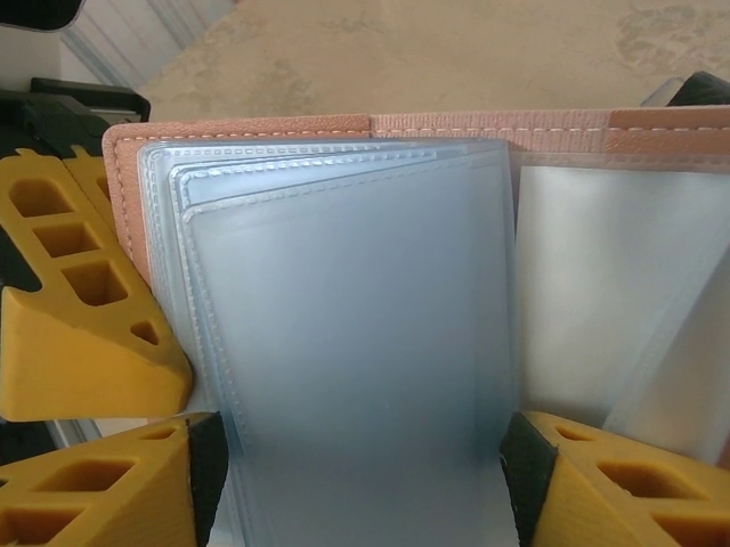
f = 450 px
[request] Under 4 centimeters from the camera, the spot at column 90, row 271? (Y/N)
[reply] N
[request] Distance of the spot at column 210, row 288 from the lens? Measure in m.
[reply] 0.087 meters
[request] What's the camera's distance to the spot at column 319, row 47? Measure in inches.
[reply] 19.8 inches
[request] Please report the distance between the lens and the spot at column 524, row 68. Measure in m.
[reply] 0.401 meters
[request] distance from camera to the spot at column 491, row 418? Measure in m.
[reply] 0.095 meters
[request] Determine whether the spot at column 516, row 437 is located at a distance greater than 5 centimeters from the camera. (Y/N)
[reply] Y
